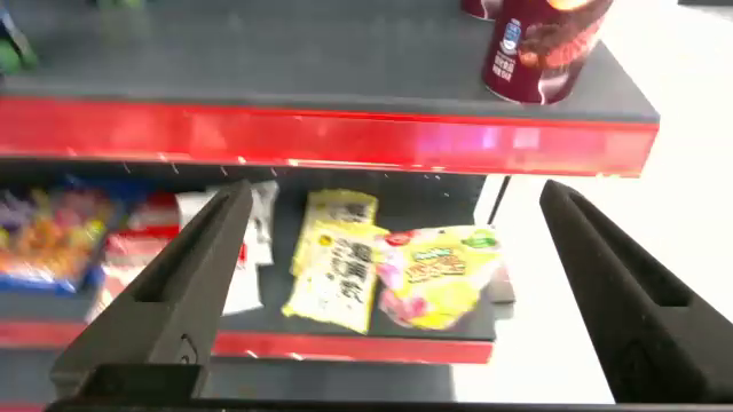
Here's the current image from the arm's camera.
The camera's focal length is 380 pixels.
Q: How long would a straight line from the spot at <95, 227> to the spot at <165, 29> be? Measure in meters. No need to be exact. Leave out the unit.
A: 0.50
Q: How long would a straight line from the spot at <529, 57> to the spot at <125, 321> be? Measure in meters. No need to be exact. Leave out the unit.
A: 0.25
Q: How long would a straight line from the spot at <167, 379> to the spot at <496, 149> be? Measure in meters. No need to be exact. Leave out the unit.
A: 0.25
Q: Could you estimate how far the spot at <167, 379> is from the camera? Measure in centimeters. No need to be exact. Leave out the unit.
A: 6
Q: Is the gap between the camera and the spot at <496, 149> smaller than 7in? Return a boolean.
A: false
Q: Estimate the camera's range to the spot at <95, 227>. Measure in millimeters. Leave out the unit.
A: 680
